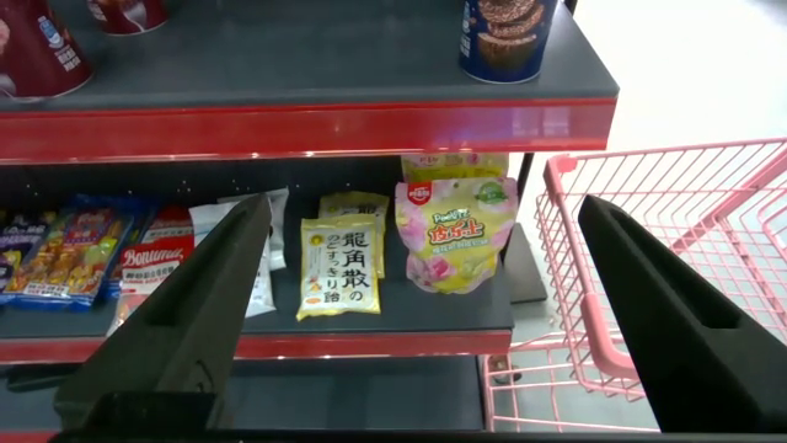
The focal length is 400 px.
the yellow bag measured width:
14.1 cm
